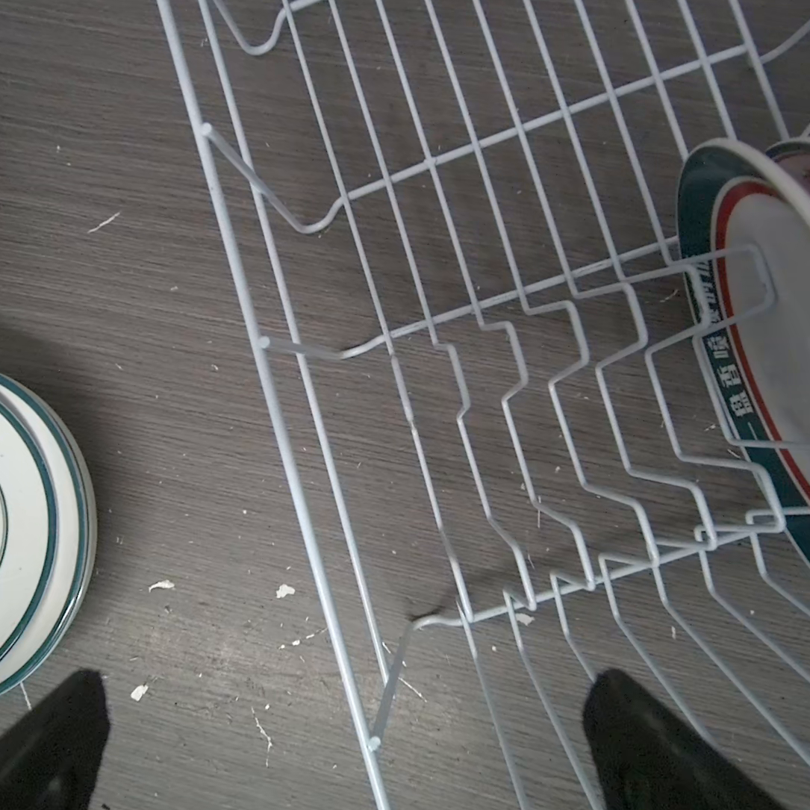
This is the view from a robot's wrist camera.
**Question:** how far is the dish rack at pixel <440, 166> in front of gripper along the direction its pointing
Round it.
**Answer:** Approximately 26 cm.

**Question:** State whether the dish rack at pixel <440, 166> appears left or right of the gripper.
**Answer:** I'm going with right.

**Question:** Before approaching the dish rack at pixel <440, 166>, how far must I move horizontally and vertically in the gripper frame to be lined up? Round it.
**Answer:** Move 5 cm to the right and 7 cm up.

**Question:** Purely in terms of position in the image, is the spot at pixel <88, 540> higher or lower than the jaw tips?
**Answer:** The spot at pixel <88, 540> is higher in the image.

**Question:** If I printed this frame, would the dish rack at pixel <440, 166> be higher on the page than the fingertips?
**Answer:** Yes.

